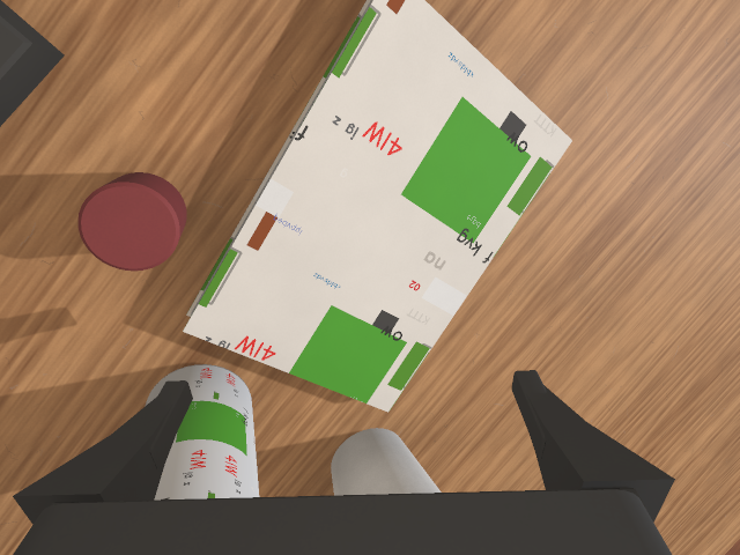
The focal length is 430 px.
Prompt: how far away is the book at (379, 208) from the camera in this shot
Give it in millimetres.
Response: 208 mm

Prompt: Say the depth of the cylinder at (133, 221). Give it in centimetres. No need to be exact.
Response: 17 cm

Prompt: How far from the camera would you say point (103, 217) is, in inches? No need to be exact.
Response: 6 in

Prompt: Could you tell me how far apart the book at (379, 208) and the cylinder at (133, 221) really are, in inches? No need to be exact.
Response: 4 in

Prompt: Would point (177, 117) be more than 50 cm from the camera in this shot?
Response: no

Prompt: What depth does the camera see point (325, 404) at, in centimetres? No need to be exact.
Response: 26 cm

